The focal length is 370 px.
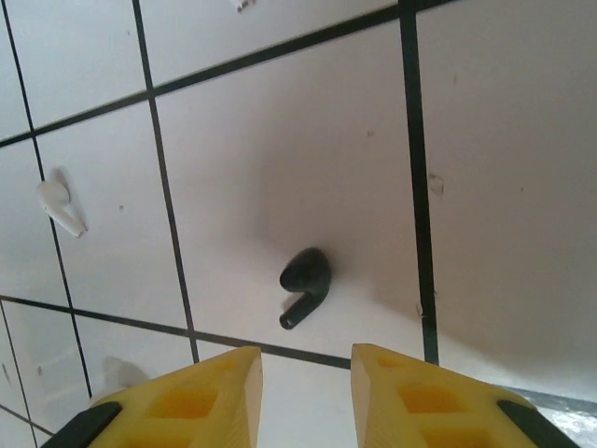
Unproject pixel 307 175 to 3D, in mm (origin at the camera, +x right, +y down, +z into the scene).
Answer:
(3, -16, 114)

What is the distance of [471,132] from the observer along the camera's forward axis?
8.8 centimetres

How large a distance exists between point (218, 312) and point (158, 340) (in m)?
0.046

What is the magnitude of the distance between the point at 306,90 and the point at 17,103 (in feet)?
0.596

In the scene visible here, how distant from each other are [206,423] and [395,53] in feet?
0.304

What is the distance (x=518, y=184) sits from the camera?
0.280ft

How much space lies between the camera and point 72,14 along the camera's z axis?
159 mm

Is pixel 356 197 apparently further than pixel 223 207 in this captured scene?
No

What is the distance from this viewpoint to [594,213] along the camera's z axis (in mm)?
79

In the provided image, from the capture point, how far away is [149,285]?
167mm

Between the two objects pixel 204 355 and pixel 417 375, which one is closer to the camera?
pixel 417 375

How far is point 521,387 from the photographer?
9.3 cm

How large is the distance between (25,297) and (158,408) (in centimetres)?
23.5

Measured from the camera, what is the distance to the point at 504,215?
0.289 ft

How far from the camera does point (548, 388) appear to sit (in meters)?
0.090

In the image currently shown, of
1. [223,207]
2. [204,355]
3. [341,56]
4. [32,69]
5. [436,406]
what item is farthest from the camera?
[32,69]

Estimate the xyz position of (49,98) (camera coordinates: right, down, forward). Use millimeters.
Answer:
(-124, -64, 181)

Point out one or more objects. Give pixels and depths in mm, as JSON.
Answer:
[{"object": "white earbud", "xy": [58, 205], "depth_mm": 192}]
